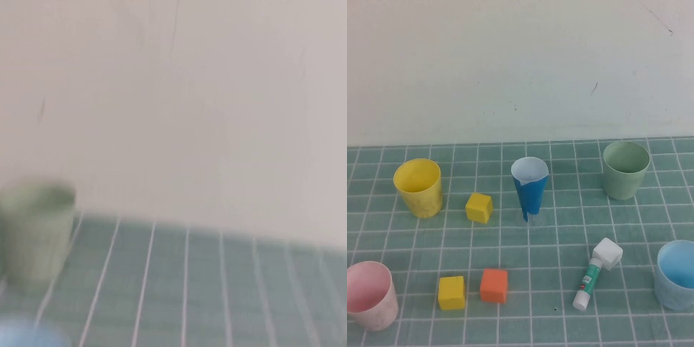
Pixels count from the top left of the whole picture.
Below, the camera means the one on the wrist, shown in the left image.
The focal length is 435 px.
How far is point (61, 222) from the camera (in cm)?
45.7
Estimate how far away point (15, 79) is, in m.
0.555
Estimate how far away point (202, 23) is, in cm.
54.3
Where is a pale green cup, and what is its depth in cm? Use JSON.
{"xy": [36, 226], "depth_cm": 44.0}
